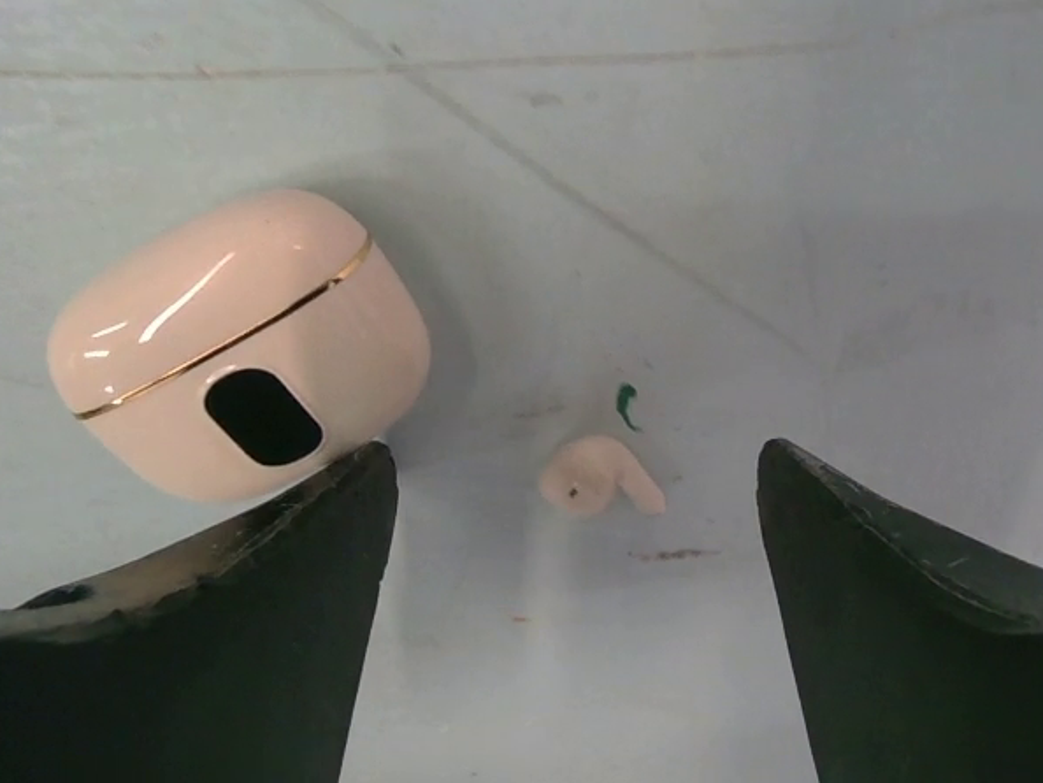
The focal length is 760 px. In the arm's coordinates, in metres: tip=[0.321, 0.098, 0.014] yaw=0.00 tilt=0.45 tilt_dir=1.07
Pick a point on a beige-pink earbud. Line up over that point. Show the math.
Beige-pink earbud: at (596, 466)
Spot straight below the gripper: (562, 433)
Error right in the image ~ 0.005 m
Error up in the image ~ -0.005 m
Image right, in the arm's axes = (cos(yaw), sin(yaw)) = (cos(0.00), sin(0.00)) = (1.000, 0.000)
Image up, in the arm's axes = (-sin(yaw), cos(yaw)) = (0.000, 1.000)
Move = error right * image right + error up * image up = 0.005 * (1.000, 0.000) + (-0.005) * (0.000, 1.000) = (0.005, -0.005) m
Goal = tip + move = (0.321, 0.098) + (0.005, -0.005) = (0.326, 0.093) m
Length of the move = sqrt(0.005**2 + (-0.005)**2) = 0.007 m
Lined up to begin with (within 0.02 m)? 0.007 < 0.02, so yes
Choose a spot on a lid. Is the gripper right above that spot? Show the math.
Lid: at (239, 264)
Spot straight below the gripper: (562, 433)
Error right in the image ~ -0.050 m
Error up in the image ~ 0.048 m
Image right, in the arm's axes = (cos(yaw), sin(yaw)) = (cos(0.00), sin(0.00)) = (1.000, 0.000)
Image up, in the arm's axes = (-sin(yaw), cos(yaw)) = (0.000, 1.000)
Move = error right * image right + error up * image up = -0.050 * (1.000, 0.000) + 0.048 * (0.000, 1.000) = (-0.050, 0.048) m
Goal = tip + move = (0.321, 0.098) + (-0.050, 0.048) = (0.271, 0.146) m
Length of the move = sqrt((-0.050)**2 + 0.048**2) = 0.069 m
Lined up (within 0.02 m)? 0.069 >= 0.02, so no
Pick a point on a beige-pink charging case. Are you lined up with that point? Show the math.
Beige-pink charging case: at (239, 351)
Spot straight below the gripper: (562, 433)
Error right in the image ~ -0.052 m
Error up in the image ~ 0.036 m
Image right, in the arm's axes = (cos(yaw), sin(yaw)) = (cos(0.00), sin(0.00)) = (1.000, 0.000)
Image up, in the arm's axes = (-sin(yaw), cos(yaw)) = (0.000, 1.000)
Move = error right * image right + error up * image up = -0.052 * (1.000, 0.000) + 0.036 * (0.000, 1.000) = (-0.052, 0.036) m
Goal = tip + move = (0.321, 0.098) + (-0.052, 0.036) = (0.269, 0.134) m
Length of the move = sqrt((-0.052)**2 + 0.036**2) = 0.063 m
Lined up (within 0.02 m)? 0.063 >= 0.02, so no
